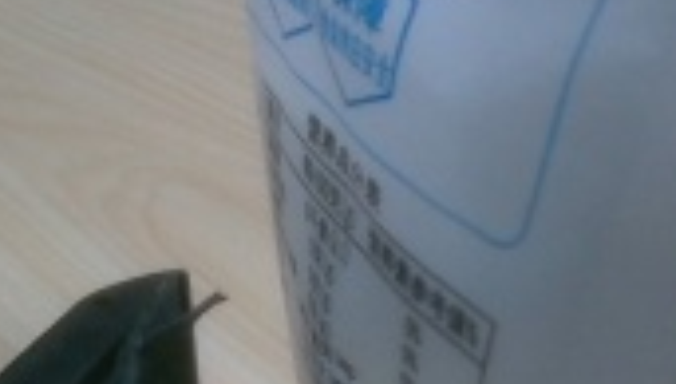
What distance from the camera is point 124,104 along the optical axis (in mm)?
333

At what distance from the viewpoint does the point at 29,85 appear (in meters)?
0.351

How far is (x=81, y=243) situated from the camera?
0.267 metres

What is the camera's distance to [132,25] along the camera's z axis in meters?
0.389

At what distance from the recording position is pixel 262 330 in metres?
0.227

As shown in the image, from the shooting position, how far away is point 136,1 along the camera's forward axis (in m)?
0.409

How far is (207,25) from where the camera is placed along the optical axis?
1.262ft

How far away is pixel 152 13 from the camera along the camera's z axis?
0.398 meters

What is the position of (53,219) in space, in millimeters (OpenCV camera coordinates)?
(-88, 9, 279)

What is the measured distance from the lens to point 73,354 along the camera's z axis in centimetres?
8.0
